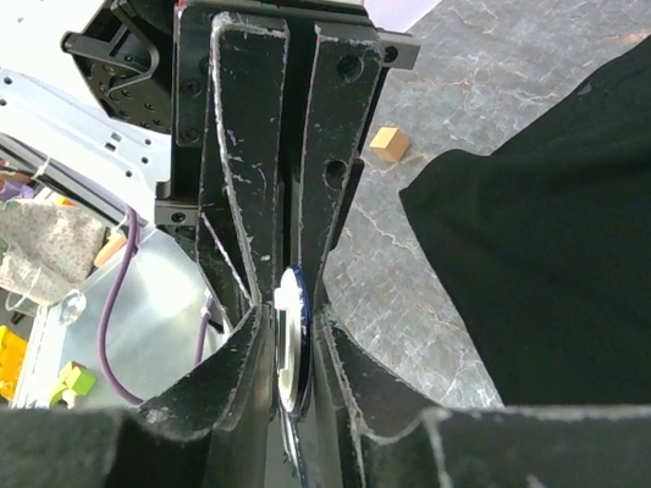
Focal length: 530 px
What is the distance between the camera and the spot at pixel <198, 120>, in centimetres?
~17.7 centimetres
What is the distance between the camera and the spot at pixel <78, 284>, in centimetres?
~88.2 centimetres
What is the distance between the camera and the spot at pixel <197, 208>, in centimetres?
~21.3 centimetres
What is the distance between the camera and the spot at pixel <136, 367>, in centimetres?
~64.3 centimetres
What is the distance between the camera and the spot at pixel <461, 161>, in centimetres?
~44.3 centimetres
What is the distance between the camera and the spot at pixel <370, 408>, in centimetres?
~7.7 centimetres
